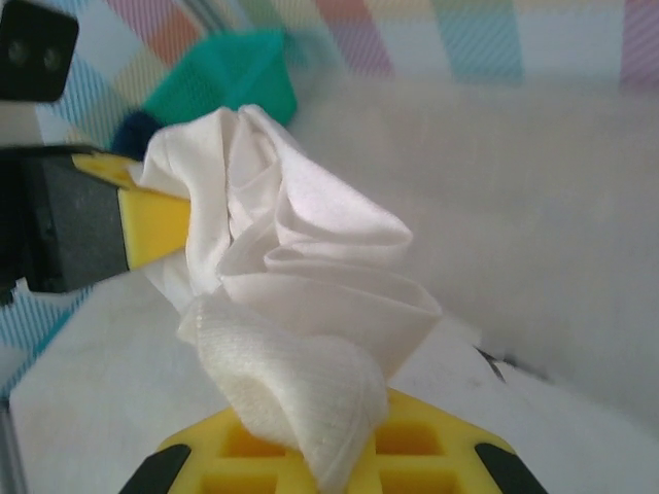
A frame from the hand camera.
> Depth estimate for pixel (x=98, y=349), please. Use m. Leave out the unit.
0.567
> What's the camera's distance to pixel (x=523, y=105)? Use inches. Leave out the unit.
16.0
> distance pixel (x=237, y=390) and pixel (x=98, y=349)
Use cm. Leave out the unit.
59.7
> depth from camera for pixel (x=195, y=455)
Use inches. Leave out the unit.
2.4
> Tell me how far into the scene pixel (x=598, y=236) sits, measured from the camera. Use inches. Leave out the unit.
12.2
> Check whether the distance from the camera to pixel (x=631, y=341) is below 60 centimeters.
Yes.
